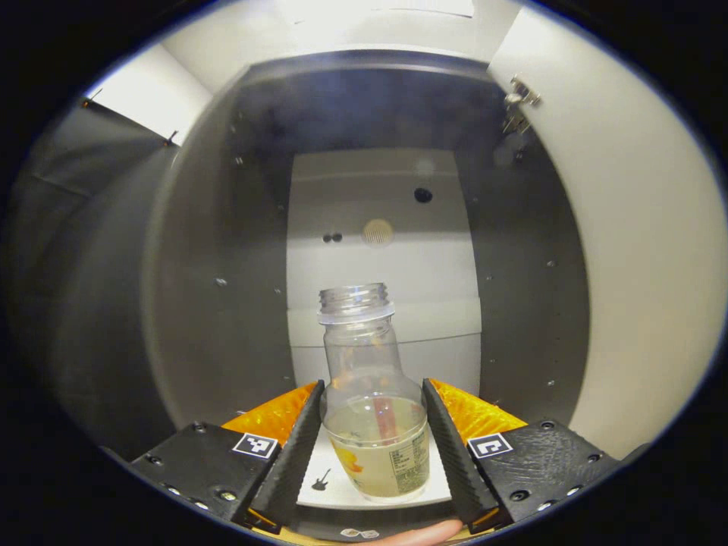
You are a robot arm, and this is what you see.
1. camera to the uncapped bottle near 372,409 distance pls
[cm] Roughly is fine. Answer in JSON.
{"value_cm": 10}
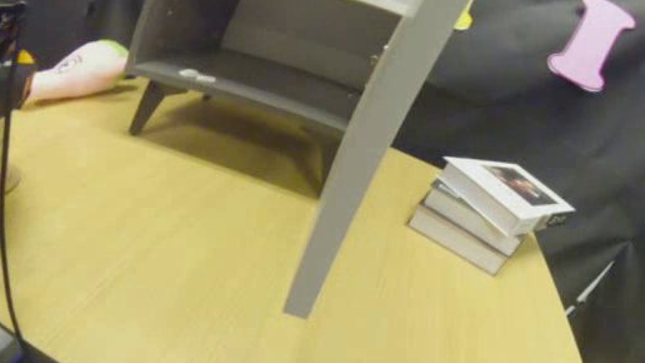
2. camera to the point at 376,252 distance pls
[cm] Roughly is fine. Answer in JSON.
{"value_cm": 46}
